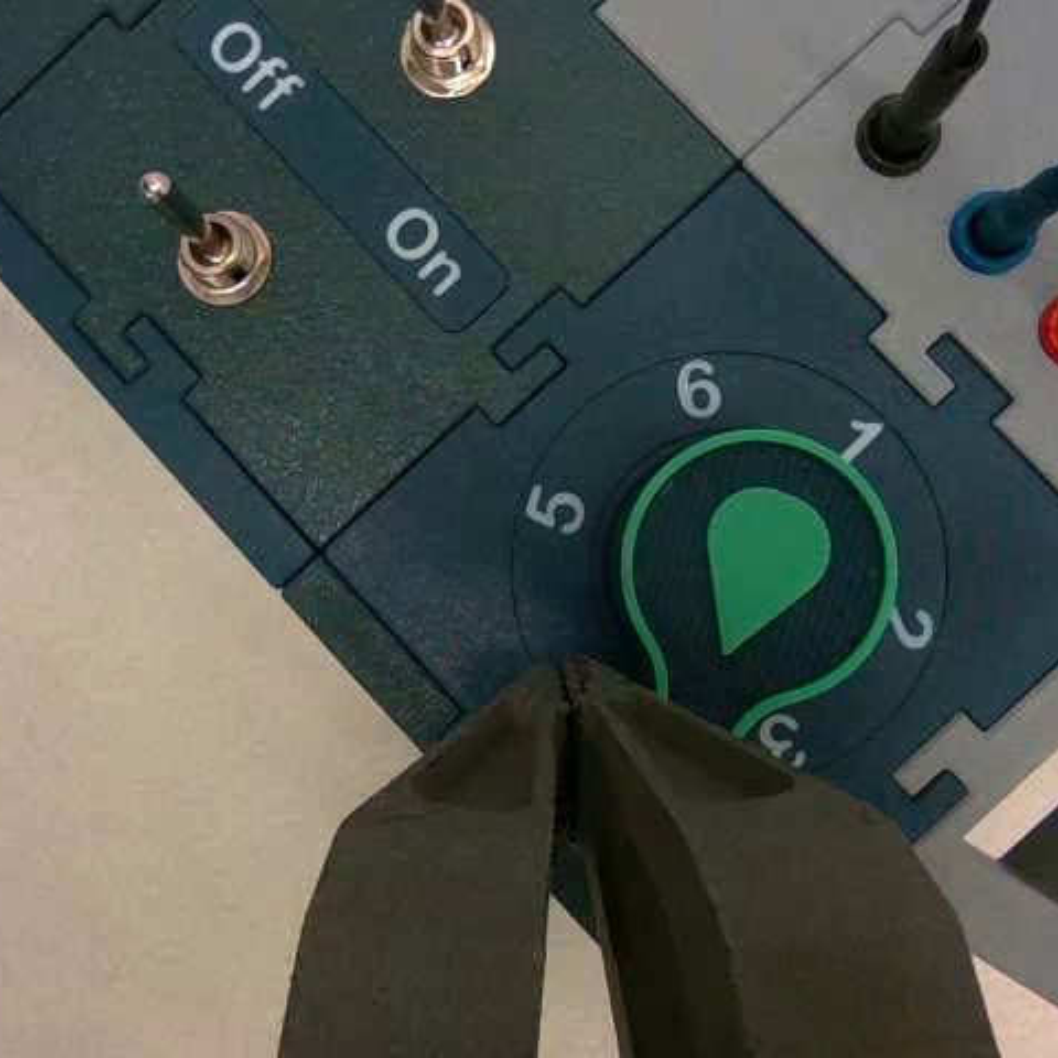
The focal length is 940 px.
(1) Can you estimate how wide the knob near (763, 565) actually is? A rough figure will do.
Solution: About 4 cm.
